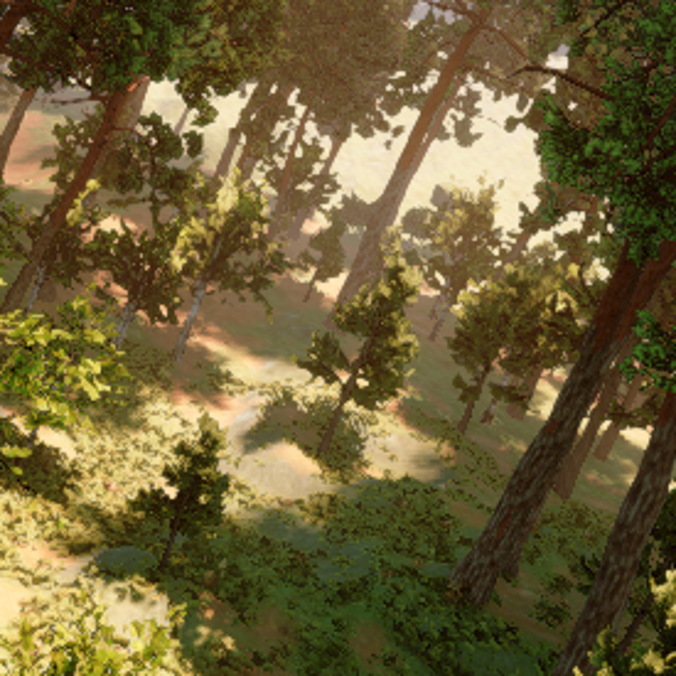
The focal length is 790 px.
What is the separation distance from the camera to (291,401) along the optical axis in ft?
121

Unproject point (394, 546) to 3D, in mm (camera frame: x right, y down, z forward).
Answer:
(1591, 5994, 24721)

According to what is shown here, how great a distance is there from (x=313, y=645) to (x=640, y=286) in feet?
44.0

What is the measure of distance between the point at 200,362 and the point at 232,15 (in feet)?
55.3

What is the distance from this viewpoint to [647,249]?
18.4 metres

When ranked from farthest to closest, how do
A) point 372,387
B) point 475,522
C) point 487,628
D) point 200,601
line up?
point 372,387, point 475,522, point 487,628, point 200,601

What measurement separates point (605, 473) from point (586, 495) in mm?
5437

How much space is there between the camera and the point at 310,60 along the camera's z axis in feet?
161

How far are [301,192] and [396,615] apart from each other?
125 ft

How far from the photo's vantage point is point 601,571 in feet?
57.4

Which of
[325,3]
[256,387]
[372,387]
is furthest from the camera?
[325,3]

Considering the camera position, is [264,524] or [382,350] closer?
[264,524]

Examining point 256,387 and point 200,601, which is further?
point 256,387

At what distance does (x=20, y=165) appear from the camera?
62289 millimetres

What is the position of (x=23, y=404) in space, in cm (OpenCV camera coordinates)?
(-1176, 230, 2929)

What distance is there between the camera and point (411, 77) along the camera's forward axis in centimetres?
5053

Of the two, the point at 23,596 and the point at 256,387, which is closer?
the point at 23,596

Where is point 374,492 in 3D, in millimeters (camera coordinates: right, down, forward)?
(1183, 5144, 28558)

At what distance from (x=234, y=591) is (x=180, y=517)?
2.78m

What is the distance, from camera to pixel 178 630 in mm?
17385

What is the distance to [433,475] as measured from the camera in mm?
33753

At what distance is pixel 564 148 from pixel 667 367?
519 cm

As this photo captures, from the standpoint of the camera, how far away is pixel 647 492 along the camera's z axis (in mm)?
16941
